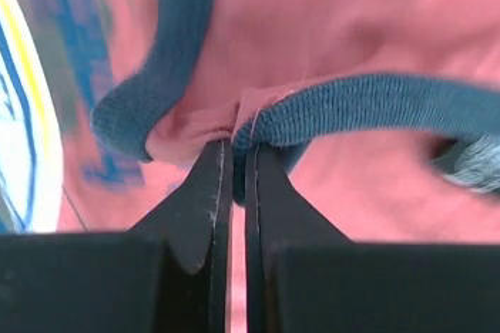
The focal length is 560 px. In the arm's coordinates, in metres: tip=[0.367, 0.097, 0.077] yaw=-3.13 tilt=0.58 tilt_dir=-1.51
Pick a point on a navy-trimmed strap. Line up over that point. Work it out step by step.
Navy-trimmed strap: pixel (124, 117)
Where the gripper would land: (248, 89)
Error right in the image ≈ -0.044 m
Error up in the image ≈ -0.008 m
Image right, in the arm's axes = (cos(yaw), sin(yaw)) = (cos(-3.13), sin(-3.13)) = (-1.000, -0.012)
Image up, in the arm's axes = (-sin(yaw), cos(yaw)) = (0.012, -1.000)
Move = error right * image right + error up * image up = -0.044 * (-1.000, -0.012) + (-0.008) * (0.012, -1.000) = (0.044, 0.009) m
New position = tip + move = (0.367, 0.097) + (0.044, 0.009) = (0.411, 0.106) m
Distance to move = sqrt(0.044^2 + 0.009^2) = 0.045 m
Lined up before the move (within 0.02 m)? 0.045 >= 0.02, so no
